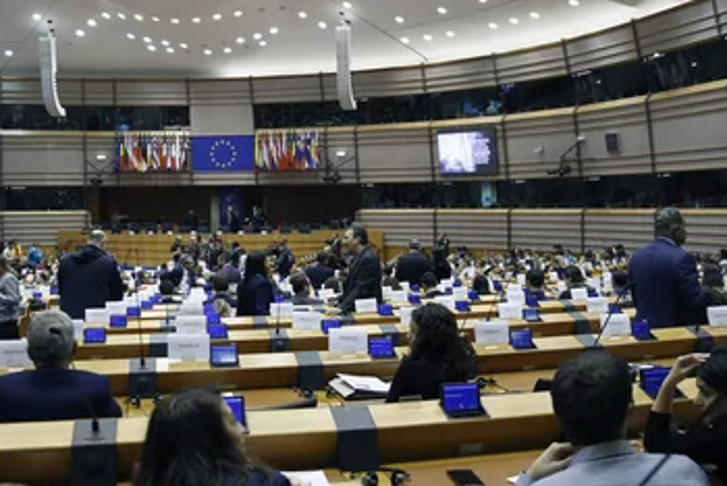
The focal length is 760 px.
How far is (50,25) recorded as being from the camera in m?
22.8

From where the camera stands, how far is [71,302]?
7857 mm

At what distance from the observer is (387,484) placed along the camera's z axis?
9.96 ft

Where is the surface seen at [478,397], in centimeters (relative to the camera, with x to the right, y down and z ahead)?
(53, 71, 349)

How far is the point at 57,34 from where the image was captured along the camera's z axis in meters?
23.8

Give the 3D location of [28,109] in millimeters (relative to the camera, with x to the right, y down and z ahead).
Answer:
(-11786, -4708, 27150)

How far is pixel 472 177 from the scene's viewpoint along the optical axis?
969 inches

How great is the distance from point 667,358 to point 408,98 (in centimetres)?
2231

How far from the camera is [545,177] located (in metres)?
23.3

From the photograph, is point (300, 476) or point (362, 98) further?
point (362, 98)

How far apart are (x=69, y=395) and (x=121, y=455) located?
2.14 feet

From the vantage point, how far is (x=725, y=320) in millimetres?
6012

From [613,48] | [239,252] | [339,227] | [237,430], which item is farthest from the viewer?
[339,227]

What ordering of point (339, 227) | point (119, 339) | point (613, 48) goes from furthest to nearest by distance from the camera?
1. point (339, 227)
2. point (613, 48)
3. point (119, 339)

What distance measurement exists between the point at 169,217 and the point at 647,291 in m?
25.9

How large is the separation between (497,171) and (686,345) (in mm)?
18940

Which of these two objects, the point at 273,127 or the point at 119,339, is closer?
the point at 119,339

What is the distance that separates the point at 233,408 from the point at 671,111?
18516 mm

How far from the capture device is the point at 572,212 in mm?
22188

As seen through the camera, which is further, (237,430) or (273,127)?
(273,127)

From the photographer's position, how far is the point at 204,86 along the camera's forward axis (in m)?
27.5

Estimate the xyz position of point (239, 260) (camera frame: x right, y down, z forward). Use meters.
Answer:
(-2.42, 0.35, 15.06)

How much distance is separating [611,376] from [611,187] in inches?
818
